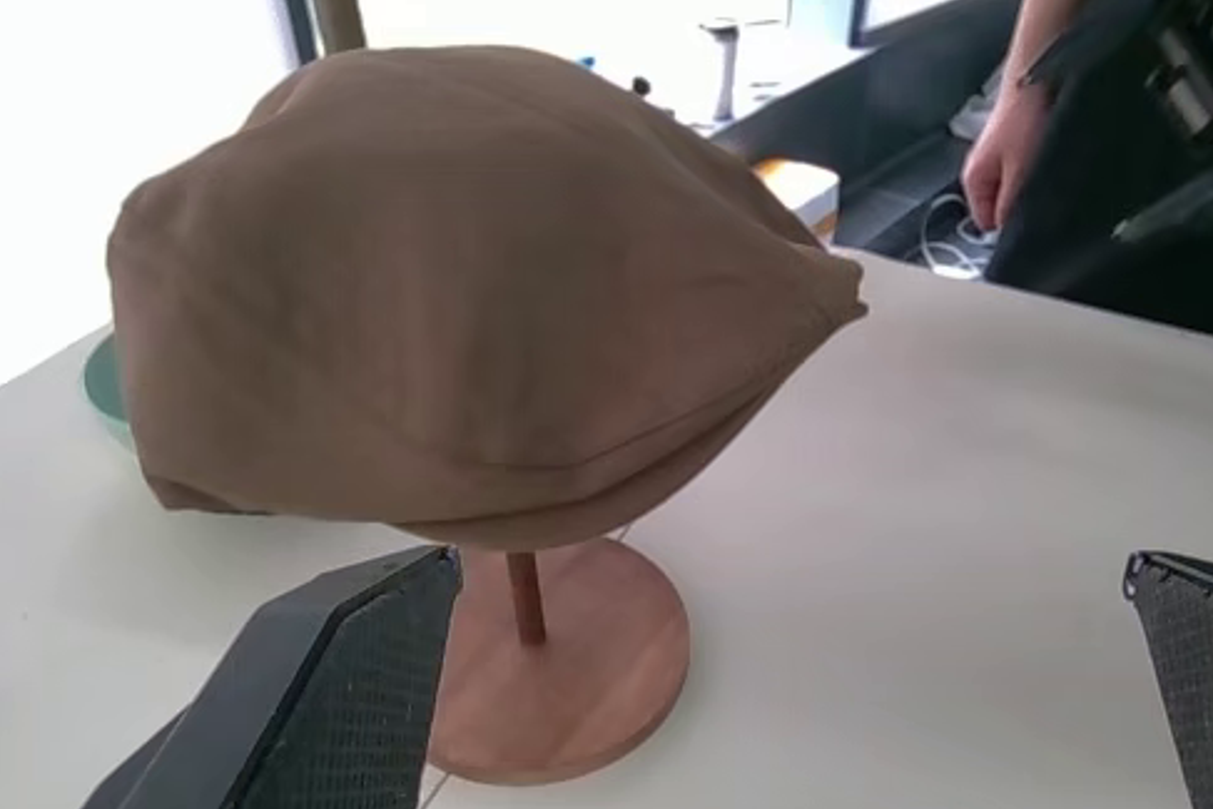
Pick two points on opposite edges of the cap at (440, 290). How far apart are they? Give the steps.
True size ≈ 20.0 cm
Opposite edges: (107, 247), (826, 341)
Size in pixels = √((826 − 107)² + (341 − 247)²) = 725 px
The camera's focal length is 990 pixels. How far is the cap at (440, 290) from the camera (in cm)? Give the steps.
Depth = focal length × true size / size in pixels = 990 × 20.0 / 725 = 27.3 cm
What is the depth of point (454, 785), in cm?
38.5
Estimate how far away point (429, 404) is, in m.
0.258
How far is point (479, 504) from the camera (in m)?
0.263
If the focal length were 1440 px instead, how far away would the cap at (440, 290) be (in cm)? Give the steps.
Depth = focal length × true size / size in pixels = 1440 × 20.0 / 725 = 39.7 cm
